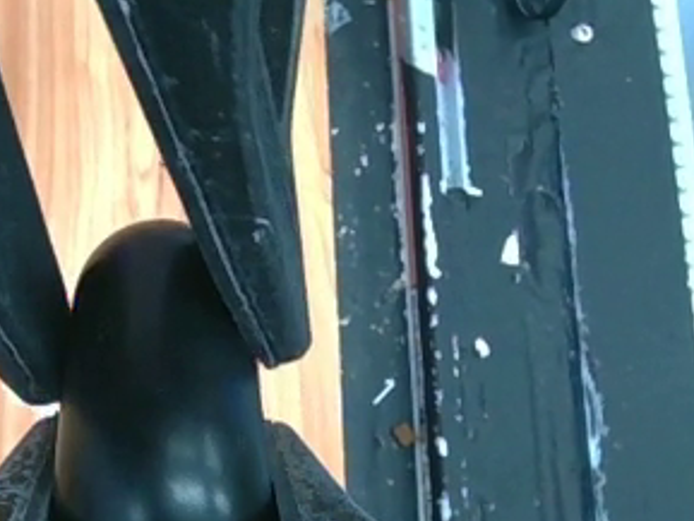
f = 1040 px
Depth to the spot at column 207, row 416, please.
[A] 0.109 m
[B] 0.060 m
A
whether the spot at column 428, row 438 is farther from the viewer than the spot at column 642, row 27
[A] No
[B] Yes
A
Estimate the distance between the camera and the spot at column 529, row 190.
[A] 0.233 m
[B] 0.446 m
B
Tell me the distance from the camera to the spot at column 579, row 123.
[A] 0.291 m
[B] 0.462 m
B
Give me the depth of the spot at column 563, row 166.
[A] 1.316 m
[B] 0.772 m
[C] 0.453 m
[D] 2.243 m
C
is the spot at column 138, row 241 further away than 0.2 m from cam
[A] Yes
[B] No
B
